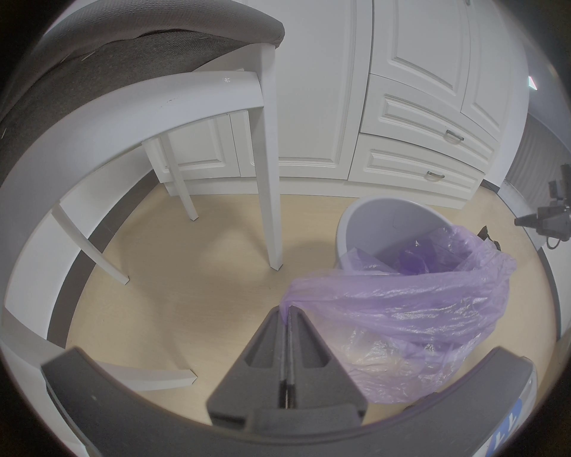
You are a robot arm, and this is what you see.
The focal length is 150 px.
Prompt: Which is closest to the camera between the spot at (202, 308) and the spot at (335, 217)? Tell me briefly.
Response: It's the spot at (202, 308).

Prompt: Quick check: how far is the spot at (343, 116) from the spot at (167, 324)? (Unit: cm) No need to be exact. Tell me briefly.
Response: They're about 73 centimetres apart.

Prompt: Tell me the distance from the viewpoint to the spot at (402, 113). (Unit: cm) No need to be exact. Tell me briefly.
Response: Close to 33 centimetres.

